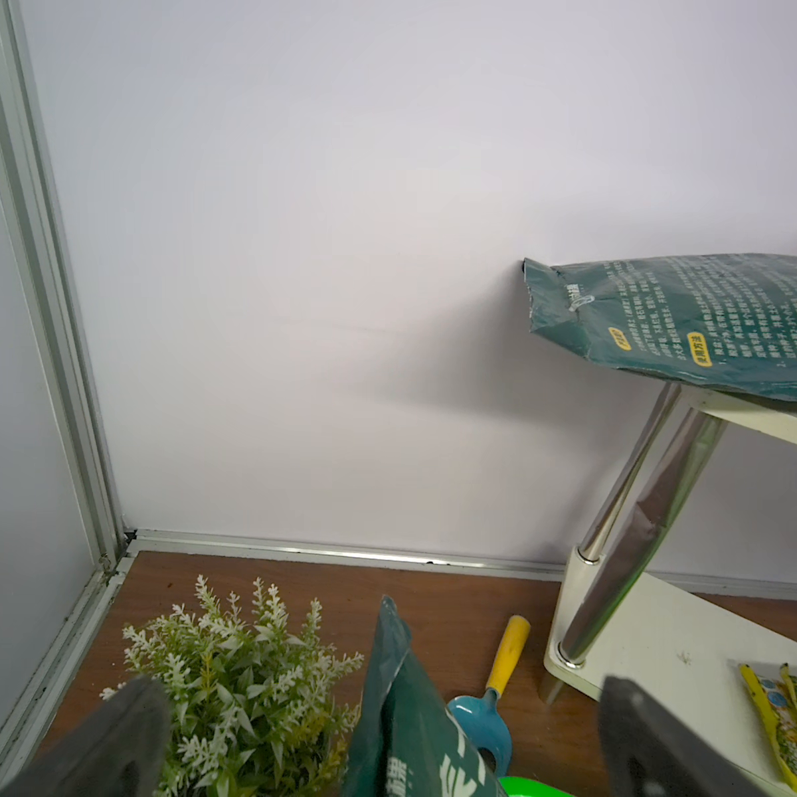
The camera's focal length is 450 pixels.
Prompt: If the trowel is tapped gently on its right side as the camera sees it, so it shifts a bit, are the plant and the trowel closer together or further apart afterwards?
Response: closer together

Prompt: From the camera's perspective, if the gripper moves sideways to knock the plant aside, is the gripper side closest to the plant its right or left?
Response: left

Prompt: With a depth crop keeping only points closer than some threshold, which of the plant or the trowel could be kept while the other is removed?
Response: the plant

